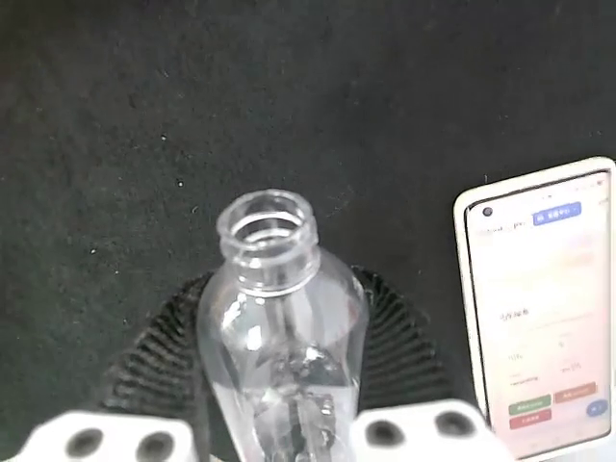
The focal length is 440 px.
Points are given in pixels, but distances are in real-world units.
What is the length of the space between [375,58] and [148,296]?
14.5 cm

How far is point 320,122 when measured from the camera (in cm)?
18.7

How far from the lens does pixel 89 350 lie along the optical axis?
0.679ft

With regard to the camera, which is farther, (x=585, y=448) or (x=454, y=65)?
(x=585, y=448)

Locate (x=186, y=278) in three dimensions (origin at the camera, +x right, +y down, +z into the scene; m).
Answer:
(-0.054, 0.024, 0.201)

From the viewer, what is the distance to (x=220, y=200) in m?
0.19

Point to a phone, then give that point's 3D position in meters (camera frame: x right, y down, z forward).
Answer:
(539,307), at (0.116, 0.040, 0.216)

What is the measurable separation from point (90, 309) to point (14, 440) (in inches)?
3.31

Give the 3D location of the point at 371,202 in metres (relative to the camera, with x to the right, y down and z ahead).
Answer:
(0.031, -0.011, 0.198)

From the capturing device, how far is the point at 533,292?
213mm

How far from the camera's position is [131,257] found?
196 millimetres

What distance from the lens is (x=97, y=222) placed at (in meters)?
0.19

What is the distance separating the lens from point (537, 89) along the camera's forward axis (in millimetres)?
190

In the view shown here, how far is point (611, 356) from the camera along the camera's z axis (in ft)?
0.75

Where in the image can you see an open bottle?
(269, 232)

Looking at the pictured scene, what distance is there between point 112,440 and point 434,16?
0.596 feet

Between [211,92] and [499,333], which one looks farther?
[499,333]

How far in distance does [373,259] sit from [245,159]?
0.247 ft
